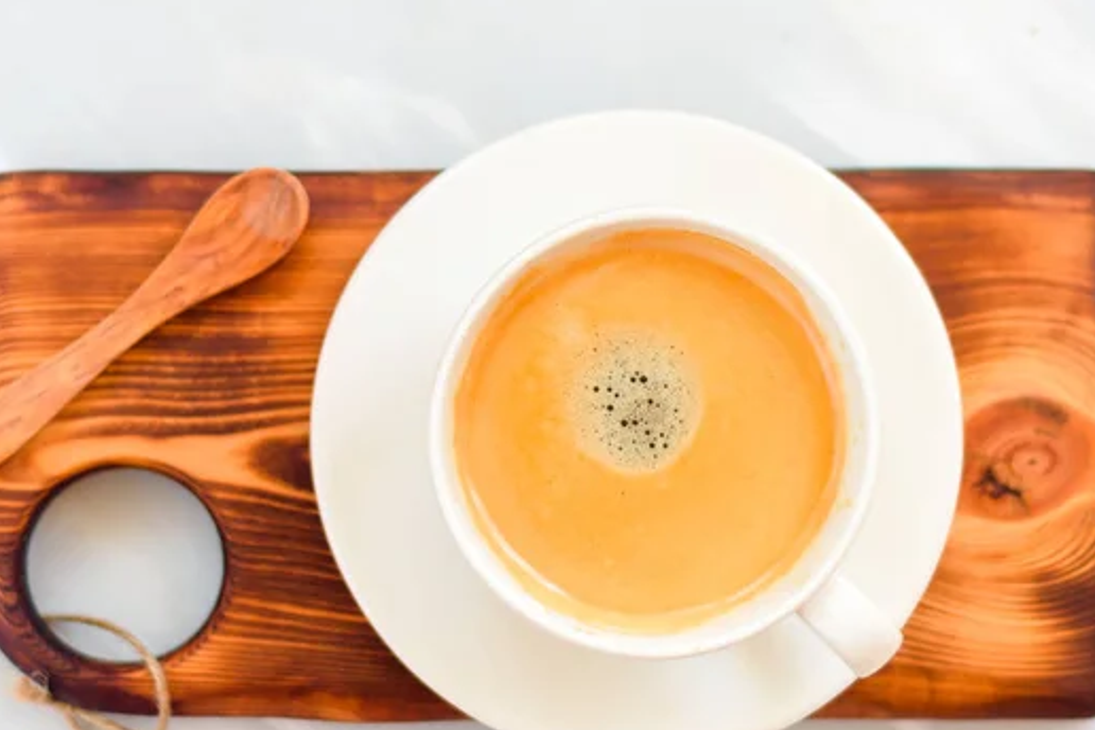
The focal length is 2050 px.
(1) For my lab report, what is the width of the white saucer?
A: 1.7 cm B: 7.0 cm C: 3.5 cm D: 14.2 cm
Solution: D
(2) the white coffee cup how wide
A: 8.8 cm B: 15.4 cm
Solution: A
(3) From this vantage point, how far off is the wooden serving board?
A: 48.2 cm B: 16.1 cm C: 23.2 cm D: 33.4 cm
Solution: A
